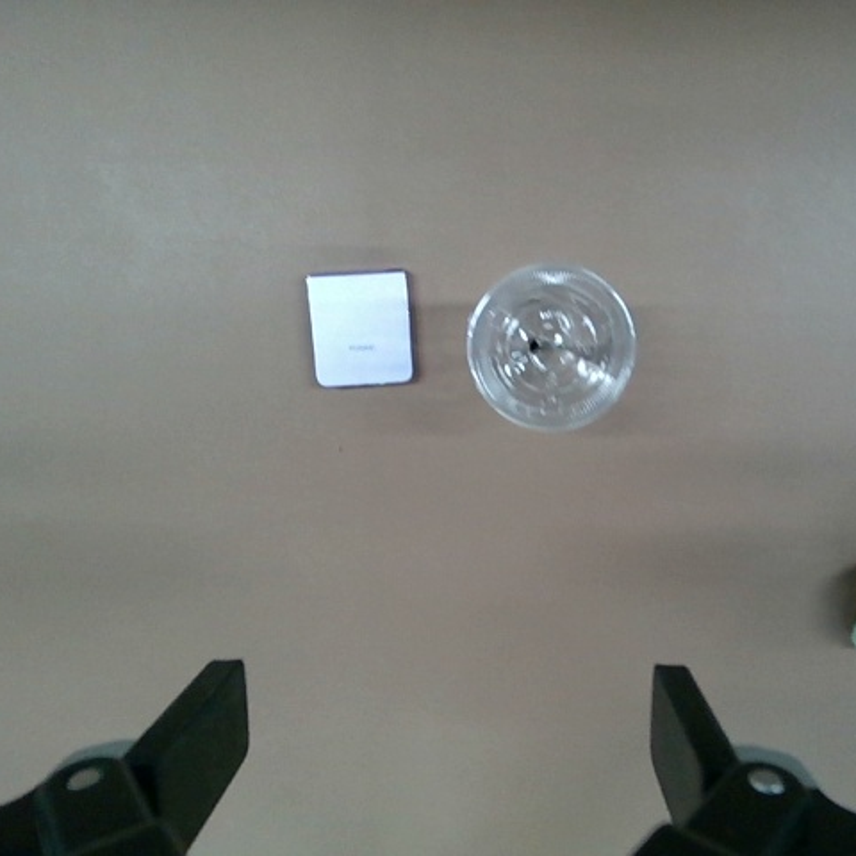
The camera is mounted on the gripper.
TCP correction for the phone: Left: 9.5 cm and up: 9.3 cm.
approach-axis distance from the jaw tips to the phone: 38.6 cm.
